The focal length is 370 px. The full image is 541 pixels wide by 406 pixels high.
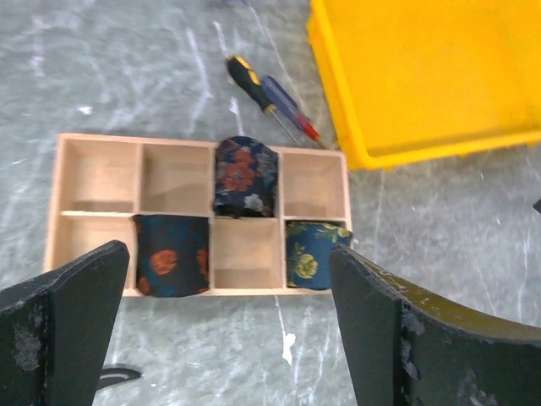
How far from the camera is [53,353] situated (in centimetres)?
8.6

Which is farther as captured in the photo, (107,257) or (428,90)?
(428,90)

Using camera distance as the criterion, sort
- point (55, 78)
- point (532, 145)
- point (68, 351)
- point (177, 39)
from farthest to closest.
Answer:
1. point (532, 145)
2. point (177, 39)
3. point (55, 78)
4. point (68, 351)

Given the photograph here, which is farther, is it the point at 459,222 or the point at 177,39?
the point at 459,222

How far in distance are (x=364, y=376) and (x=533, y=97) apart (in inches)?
25.30

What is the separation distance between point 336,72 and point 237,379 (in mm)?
369

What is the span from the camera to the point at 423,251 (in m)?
0.491

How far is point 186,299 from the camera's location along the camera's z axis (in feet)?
1.298

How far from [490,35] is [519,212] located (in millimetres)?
289

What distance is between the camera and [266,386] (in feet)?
1.313

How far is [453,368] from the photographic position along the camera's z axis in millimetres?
65

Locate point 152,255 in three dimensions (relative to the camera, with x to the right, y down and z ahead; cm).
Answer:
(-10.3, 4.5, 30.9)

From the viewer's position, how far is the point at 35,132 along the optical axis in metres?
0.388

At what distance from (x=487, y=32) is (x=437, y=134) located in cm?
21.8

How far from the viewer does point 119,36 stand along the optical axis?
1.443ft

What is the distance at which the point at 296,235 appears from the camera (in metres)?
0.372

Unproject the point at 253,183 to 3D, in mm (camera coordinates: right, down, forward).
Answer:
(-17, -18, 352)
